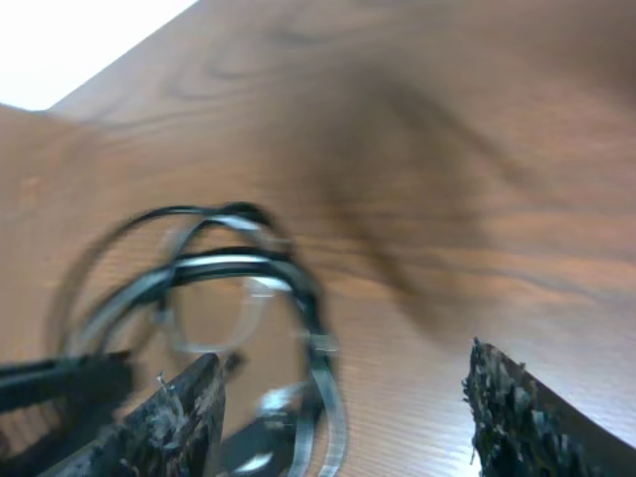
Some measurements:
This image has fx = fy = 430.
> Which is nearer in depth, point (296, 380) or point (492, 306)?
point (492, 306)
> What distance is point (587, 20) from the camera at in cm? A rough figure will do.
23 centimetres
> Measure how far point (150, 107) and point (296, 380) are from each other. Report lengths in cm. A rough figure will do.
40 centimetres
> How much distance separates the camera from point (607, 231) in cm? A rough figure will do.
22 centimetres
